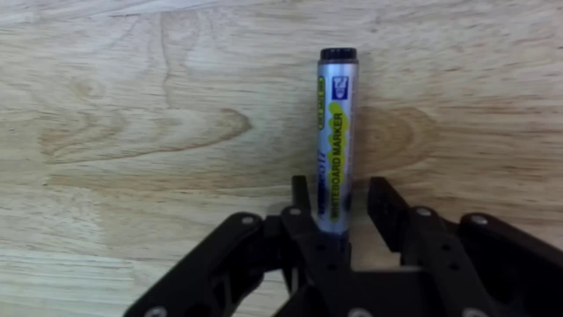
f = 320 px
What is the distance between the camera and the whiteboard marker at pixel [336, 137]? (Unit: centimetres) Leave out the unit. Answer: 14.8
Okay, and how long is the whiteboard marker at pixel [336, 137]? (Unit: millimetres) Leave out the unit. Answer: 89
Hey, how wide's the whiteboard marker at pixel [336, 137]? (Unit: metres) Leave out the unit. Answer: 0.017
